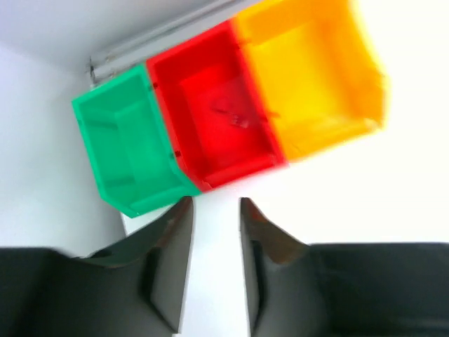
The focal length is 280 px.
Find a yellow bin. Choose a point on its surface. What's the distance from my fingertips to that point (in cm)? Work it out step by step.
Where the fingertips would meet: pixel (215, 202), depth: about 14.9 cm
Yellow bin: pixel (318, 77), depth: about 35.4 cm
Forward = object depth - fingertip depth = 35.4 - 14.9 = 20.5 cm
Right of the fingertips: about 12.6 cm
Down from the fingertips: about -13.9 cm
Straight-line distance = sqrt(forward^2 + right^2 + down^2) = sqrt(20.5^2 + 12.6^2 + (-13.9)^2) = 27.8 cm
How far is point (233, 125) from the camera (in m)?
0.386
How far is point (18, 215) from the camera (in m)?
0.360
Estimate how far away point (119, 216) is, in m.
0.536
